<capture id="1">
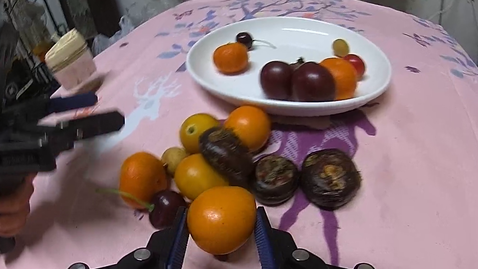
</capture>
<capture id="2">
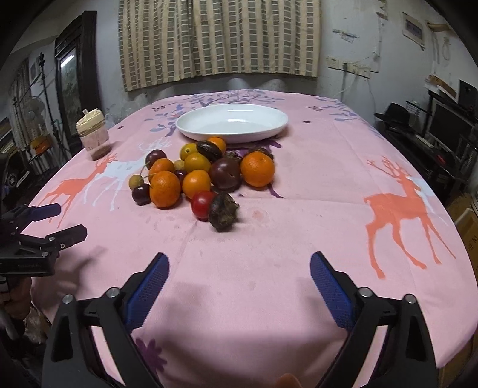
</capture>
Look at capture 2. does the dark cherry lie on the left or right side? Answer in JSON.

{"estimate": "left"}

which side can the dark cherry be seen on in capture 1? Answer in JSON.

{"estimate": "right"}

